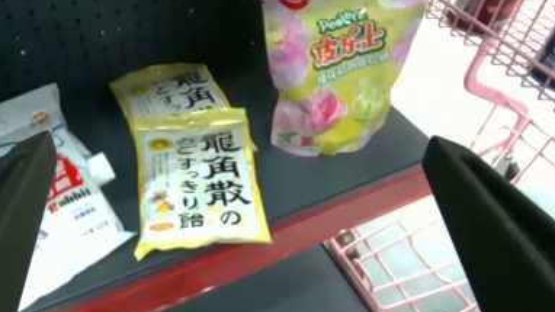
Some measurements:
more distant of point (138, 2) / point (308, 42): point (138, 2)
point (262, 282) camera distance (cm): 86
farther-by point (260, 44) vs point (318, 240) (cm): 16
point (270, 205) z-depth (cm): 51
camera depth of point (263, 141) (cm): 57
